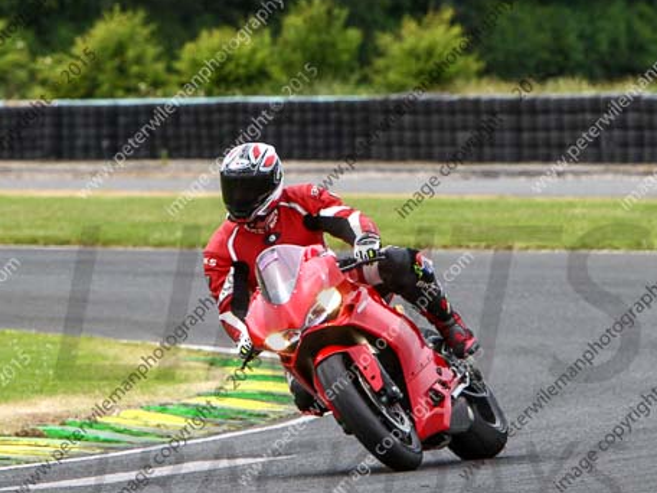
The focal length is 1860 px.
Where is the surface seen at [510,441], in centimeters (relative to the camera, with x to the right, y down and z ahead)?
(108, 116, 1098)

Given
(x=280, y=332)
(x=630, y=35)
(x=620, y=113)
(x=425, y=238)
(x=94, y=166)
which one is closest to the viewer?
(x=280, y=332)

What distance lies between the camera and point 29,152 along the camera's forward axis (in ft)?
124

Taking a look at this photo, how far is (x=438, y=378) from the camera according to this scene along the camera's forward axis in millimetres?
9745

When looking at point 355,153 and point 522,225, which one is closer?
point 522,225

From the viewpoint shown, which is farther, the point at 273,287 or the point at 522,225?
the point at 522,225

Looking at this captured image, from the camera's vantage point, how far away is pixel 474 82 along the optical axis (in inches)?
1625

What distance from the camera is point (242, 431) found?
12447 mm

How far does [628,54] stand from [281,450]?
58.5m

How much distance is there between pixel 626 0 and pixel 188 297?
5335 cm

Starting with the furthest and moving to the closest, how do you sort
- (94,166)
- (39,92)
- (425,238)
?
(39,92) > (94,166) > (425,238)

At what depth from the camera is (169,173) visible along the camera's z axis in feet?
119

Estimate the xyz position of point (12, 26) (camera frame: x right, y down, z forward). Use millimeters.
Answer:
(-8293, -5762, 48866)

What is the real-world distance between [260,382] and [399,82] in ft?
88.3

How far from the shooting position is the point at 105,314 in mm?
18892

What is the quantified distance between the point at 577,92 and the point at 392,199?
25.9ft

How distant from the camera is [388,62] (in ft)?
144

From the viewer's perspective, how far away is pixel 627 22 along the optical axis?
69086 mm

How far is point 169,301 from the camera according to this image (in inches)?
779

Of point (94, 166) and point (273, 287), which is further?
point (94, 166)

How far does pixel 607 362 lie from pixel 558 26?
54.5 metres

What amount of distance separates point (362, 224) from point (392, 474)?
134cm

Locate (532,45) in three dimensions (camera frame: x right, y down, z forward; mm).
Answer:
(7365, -7261, 67012)
